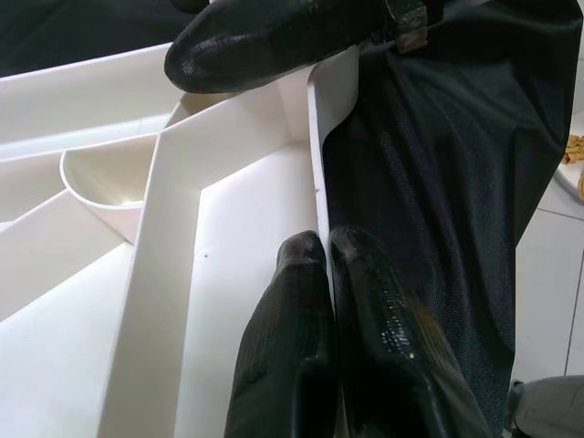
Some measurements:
Between the spot at (x=215, y=318) and the spot at (x=59, y=143), the more distant from the lens is the spot at (x=59, y=143).
The distance separating the spot at (x=59, y=143) and the spot at (x=286, y=182) is roughly 0.137m.
The Euclidean distance from the spot at (x=215, y=318) to the spot at (x=190, y=383) measures 0.023m.
Relative to the camera, the spot at (x=286, y=182) sits at a depth of 0.159m.
Looking through the camera, the spot at (x=208, y=249) is about 0.149m away.
Comparing how far the spot at (x=13, y=94) and the spot at (x=190, y=383) are from the camera, the nearer is the spot at (x=190, y=383).
From the spot at (x=208, y=249) to the spot at (x=13, y=94) it is 0.147m.
In camera coordinates, the spot at (x=189, y=364) has a depth of 0.121m.
